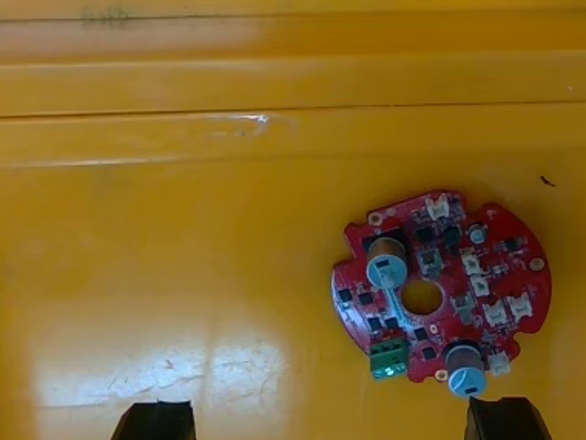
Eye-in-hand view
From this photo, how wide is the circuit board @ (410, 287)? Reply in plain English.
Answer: Around 9.2 centimetres across.
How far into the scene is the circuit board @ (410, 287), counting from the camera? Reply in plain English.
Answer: Around 26.1 centimetres.
